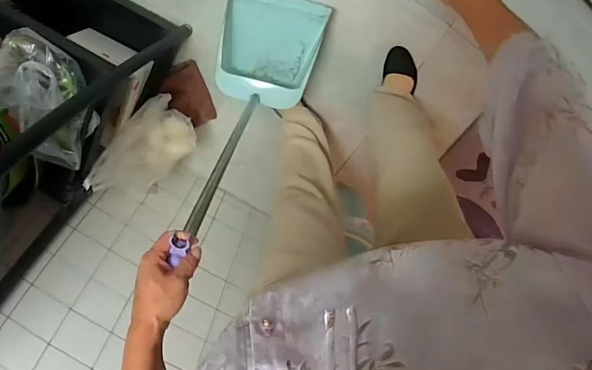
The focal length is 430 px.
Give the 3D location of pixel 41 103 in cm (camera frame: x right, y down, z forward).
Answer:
(-43.5, -14.2, 63.5)

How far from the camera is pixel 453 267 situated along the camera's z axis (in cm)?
27.0

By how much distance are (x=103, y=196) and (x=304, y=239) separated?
0.62 metres

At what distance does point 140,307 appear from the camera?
0.44 m

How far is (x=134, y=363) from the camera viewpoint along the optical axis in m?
0.41

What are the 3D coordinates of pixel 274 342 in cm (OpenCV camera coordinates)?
(-1.4, 11.0, 28.8)

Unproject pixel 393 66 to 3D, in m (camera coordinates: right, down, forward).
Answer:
(0.260, -0.311, 1.088)

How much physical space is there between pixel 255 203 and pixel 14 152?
943mm

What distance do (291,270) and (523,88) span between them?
0.49 metres

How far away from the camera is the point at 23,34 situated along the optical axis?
25.94 inches

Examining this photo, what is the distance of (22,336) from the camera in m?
0.69

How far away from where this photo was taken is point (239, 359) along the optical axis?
274 millimetres

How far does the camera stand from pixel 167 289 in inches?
17.68

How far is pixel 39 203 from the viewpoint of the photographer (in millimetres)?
899

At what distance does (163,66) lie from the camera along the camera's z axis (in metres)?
1.09
